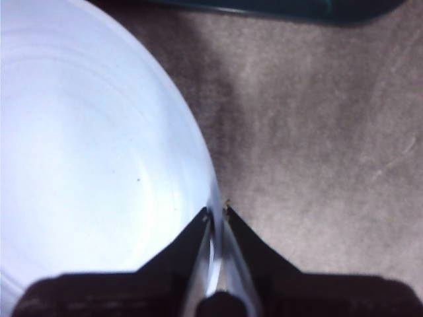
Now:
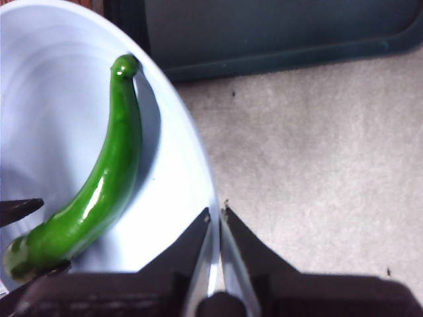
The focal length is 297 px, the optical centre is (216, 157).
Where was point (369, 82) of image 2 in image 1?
[290, 59]
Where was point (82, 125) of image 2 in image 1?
out of view
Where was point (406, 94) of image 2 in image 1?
[337, 90]
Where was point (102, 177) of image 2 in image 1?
out of view
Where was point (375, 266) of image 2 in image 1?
hidden
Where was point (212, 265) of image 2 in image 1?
moved
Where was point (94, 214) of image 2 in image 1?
out of view
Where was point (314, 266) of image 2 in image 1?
hidden
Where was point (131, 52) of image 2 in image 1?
out of view
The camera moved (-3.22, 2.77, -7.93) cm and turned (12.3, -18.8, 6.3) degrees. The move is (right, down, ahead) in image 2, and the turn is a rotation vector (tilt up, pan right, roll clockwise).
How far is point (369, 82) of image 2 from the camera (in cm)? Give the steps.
In image 1: (290, 59)
Lens distortion: small
Corrected for the turn = (290, 59) rotated by (-12.3, 18.8, -6.3) degrees = (390, 104)
Shift in y = 104 - 82 = 22 px
Pixels from centre = 104 - 157 = -53 px
Depth = (focal length * move down - pixels from centre * move ahead) / shift = (297 * 2.77 - (-53) * (-7.93)) / 22 = (822.69 - 420.29) / 22 = 402.4 / 22 = 18.3 cm
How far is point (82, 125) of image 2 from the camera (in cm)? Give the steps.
In image 1: out of view, so can't triangulate
Depth by eye ≈ 17.5 cm
